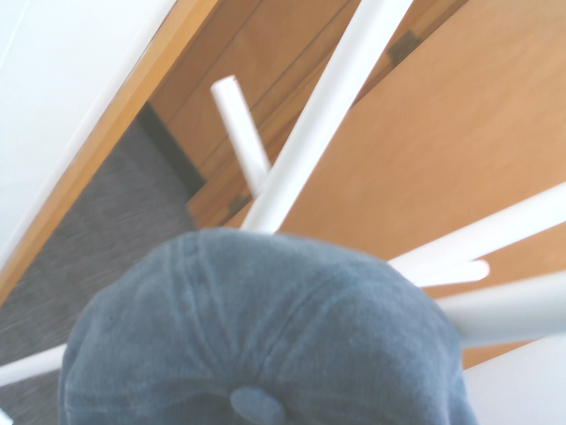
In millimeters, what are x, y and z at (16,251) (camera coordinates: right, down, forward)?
(-448, 65, 964)

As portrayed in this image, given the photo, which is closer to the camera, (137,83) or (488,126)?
(137,83)

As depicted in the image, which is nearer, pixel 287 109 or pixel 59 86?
pixel 59 86

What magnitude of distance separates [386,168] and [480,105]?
30.0cm

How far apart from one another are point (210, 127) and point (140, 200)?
0.377 metres

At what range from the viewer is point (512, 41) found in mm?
1243

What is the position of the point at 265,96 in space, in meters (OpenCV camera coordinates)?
(-0.058, -0.377, 1.850)

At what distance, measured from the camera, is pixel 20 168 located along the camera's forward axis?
0.725 metres

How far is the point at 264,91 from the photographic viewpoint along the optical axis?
1840 mm

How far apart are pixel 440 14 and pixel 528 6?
0.196 meters

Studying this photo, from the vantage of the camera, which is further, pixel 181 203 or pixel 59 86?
pixel 181 203

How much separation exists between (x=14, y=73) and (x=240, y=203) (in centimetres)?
153.6

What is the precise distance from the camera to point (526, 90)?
125.6 centimetres

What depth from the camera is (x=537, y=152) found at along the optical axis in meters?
1.284

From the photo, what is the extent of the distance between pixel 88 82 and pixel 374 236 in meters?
1.102

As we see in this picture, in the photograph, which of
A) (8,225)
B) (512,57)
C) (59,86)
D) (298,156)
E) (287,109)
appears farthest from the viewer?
(287,109)

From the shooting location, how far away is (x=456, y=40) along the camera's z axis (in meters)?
1.314

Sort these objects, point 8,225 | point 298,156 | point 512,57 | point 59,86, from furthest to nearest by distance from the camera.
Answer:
1. point 512,57
2. point 8,225
3. point 59,86
4. point 298,156

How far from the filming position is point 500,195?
1.365m

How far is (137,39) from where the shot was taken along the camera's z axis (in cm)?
63.8

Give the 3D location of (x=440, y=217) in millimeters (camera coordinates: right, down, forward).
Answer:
(408, 13, 1477)

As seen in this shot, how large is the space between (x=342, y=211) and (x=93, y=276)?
82.4 centimetres

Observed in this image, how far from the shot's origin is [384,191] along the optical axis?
1.555m
